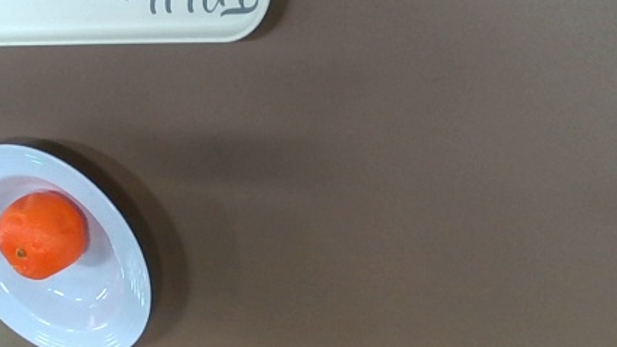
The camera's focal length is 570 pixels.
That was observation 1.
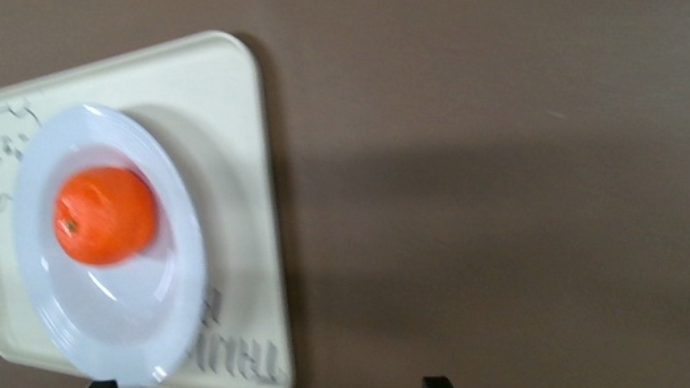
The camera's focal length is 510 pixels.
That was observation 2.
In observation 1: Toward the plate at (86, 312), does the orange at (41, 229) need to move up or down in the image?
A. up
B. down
B.

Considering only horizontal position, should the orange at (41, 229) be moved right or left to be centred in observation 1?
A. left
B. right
B.

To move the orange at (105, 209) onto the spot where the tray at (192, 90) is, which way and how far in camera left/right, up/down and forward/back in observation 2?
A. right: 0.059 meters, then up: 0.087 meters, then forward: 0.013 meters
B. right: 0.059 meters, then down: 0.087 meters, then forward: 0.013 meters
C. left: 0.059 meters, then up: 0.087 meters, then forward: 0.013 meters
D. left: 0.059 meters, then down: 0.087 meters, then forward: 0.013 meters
A.

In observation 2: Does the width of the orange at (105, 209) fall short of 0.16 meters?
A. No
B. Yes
B.

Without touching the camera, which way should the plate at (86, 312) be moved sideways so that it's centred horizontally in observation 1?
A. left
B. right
B.

